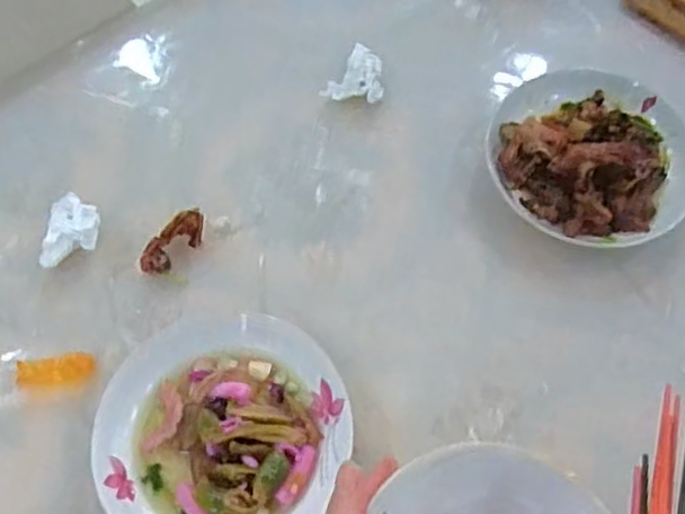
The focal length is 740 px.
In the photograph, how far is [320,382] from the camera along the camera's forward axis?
52.0cm

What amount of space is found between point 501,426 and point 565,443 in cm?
4.4

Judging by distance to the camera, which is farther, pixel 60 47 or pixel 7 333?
pixel 60 47

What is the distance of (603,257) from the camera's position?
0.584m

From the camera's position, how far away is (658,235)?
57.0cm

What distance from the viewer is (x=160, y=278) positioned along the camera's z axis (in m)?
0.576

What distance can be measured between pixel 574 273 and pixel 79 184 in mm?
411

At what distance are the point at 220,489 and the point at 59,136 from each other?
0.343 metres

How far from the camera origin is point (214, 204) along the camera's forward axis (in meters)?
0.620

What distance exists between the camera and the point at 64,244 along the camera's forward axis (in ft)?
1.876

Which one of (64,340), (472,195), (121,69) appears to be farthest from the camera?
(121,69)

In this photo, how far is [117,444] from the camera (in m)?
0.499

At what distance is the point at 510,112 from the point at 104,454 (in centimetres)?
40.9

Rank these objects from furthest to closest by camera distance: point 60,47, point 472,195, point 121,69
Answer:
point 60,47, point 121,69, point 472,195

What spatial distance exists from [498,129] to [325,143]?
0.146m

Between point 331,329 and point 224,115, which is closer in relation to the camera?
point 331,329

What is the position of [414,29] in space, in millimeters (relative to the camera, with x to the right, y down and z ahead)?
(66, -210, 688)

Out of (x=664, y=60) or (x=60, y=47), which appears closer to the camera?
(x=664, y=60)

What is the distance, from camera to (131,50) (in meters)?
0.686

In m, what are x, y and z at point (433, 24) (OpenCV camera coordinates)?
(0.085, -0.217, 0.692)

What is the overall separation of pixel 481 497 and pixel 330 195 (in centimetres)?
29.3

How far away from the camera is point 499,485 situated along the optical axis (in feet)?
1.318

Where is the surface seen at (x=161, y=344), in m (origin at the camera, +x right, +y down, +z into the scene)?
(-0.131, 0.063, 0.536)
